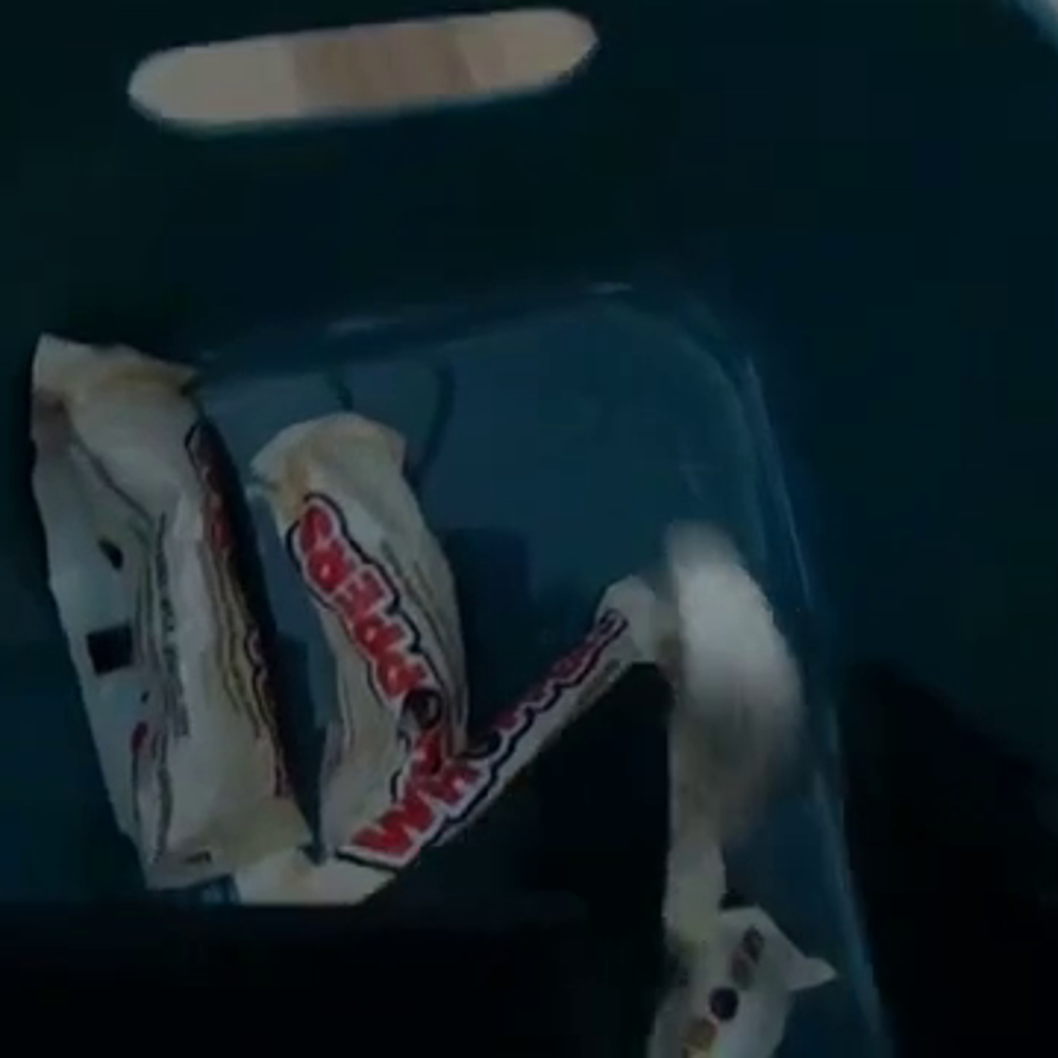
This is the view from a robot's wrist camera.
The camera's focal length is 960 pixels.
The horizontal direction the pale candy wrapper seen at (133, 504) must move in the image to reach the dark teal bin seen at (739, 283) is right.
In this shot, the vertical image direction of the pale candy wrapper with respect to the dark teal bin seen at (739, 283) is down.
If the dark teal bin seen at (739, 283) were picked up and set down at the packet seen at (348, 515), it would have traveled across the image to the left.
